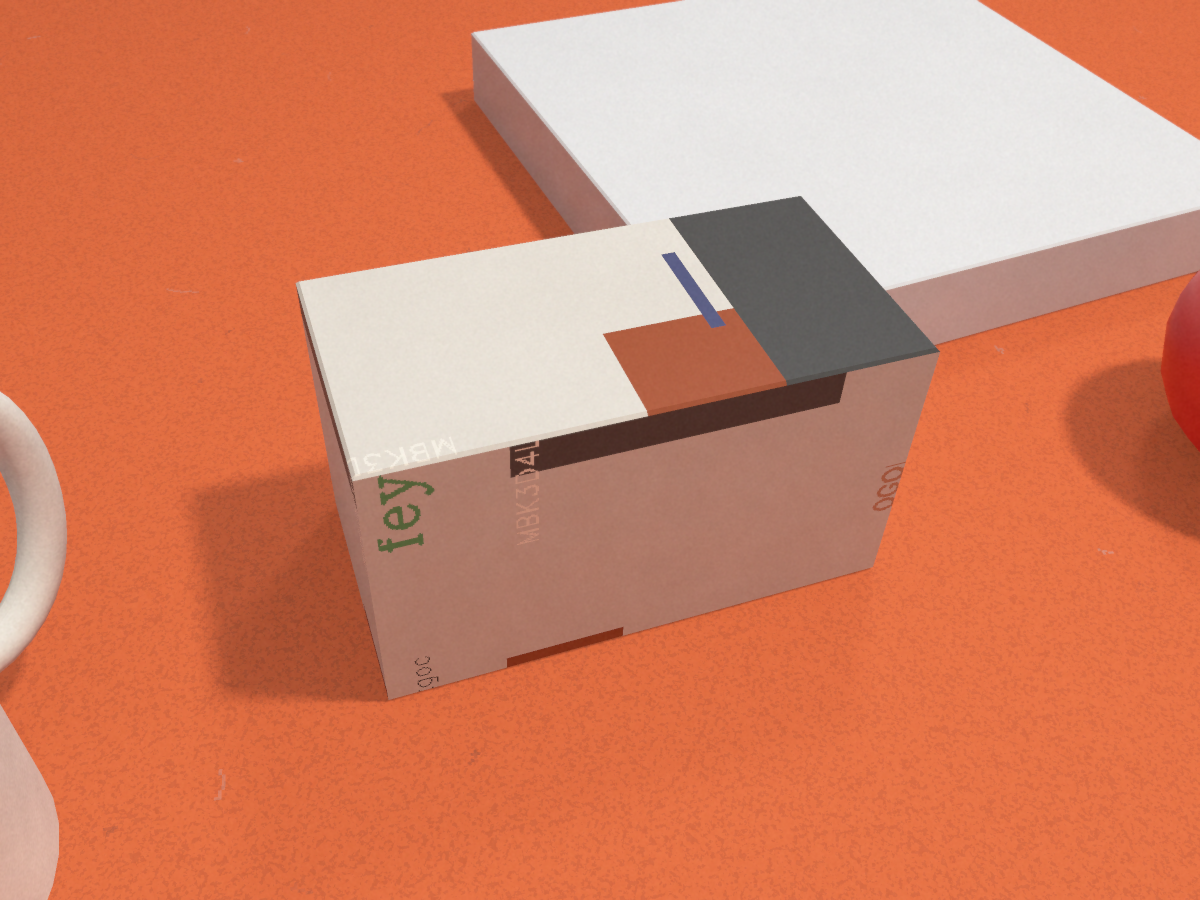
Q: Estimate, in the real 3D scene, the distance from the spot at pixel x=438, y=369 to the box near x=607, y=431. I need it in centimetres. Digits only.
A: 3.9
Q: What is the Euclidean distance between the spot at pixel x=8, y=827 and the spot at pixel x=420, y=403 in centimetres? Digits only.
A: 11.3
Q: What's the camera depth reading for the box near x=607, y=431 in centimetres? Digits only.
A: 23.6
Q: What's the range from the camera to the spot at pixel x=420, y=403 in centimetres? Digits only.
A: 23.6
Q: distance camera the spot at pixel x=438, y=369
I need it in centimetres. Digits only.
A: 24.4
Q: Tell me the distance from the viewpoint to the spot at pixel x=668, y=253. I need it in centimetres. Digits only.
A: 27.8
